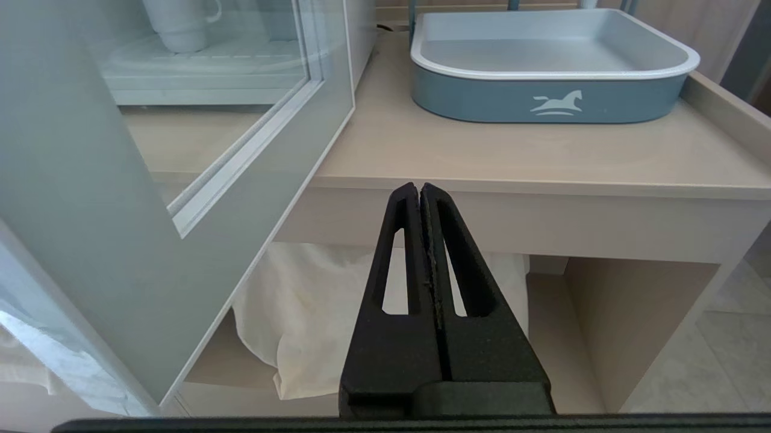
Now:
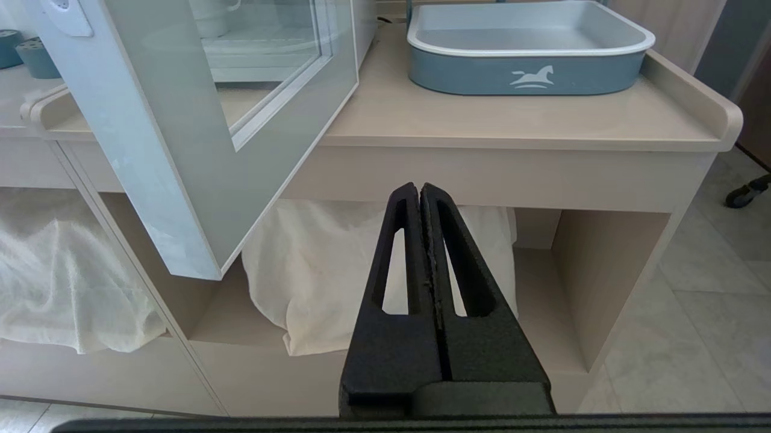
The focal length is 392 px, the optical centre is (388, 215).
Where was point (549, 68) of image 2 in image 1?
[577, 94]
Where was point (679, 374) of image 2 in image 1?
[698, 405]
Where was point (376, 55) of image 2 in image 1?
[375, 69]
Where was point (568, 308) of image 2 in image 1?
[584, 343]
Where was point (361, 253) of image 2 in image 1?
[358, 290]
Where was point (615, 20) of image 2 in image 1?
[645, 33]
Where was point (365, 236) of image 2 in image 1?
[363, 272]
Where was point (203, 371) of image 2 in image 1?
[187, 409]
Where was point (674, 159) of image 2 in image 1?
[729, 205]
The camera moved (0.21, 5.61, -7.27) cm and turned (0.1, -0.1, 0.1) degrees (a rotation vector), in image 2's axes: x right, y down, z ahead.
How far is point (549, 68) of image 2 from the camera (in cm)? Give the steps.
Same point in image 1: (577, 94)
Lens distortion: small
Without the rotation = (577, 94) rotated by (-0.1, 0.1, -0.1) degrees = (578, 94)
Parallax in x = 578 − 549 = 29 px
Pixels from centre = 578 − 388 = 190 px
Depth = (focal length × move right − pixels from centre × move ahead) ÷ parallax = (392 × 0.21 − 190 × (-7.27)) ÷ 29 = (82.32 − (-1381.3)) ÷ 29 = 1463.62 ÷ 29 = 50.5 cm
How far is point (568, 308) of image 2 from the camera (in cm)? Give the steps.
Same point in image 1: (584, 343)
Lens distortion: small
Without the rotation = (584, 343) rotated by (-0.1, 0.1, -0.1) degrees = (585, 344)
Parallax in y = 344 − 308 = 36 px
Pixels from centre = 344 − 215 = 129 px
Depth = (focal length × move down − pixels from centre × move ahead) ÷ parallax = (392 × 5.61 − 129 × (-7.27)) ÷ 36 = (2199.12 − (-937.83)) ÷ 36 = 3136.95 ÷ 36 = 87.1 cm
